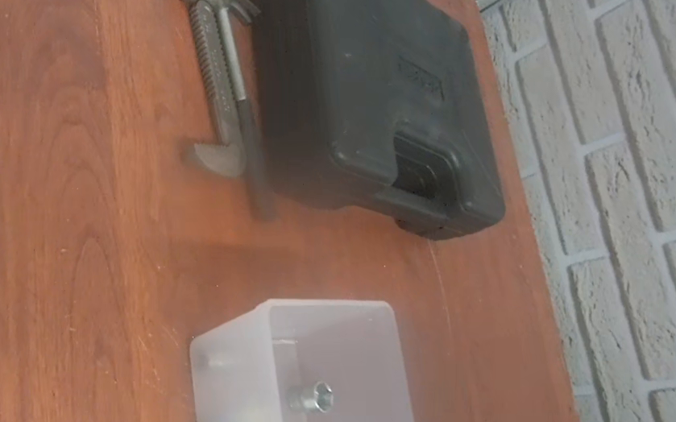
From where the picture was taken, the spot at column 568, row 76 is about 82.3 cm away.
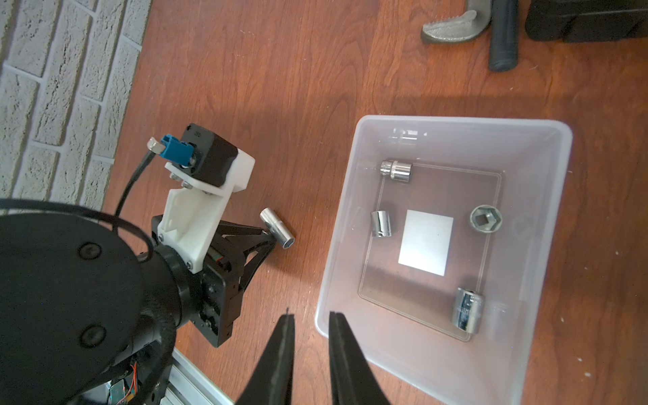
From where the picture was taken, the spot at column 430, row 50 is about 21.6 cm away.
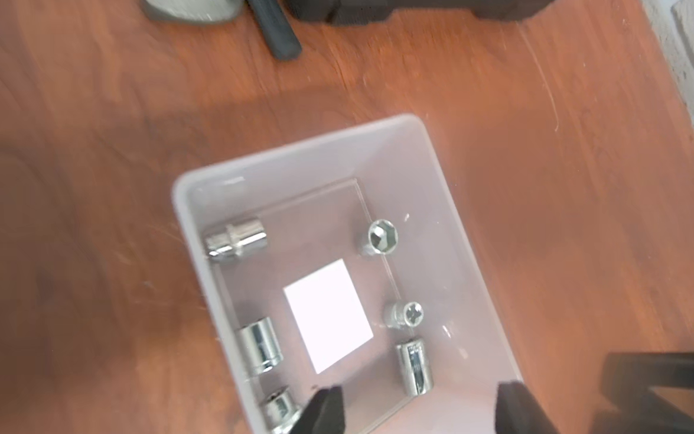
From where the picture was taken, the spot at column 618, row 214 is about 33.8 cm away.
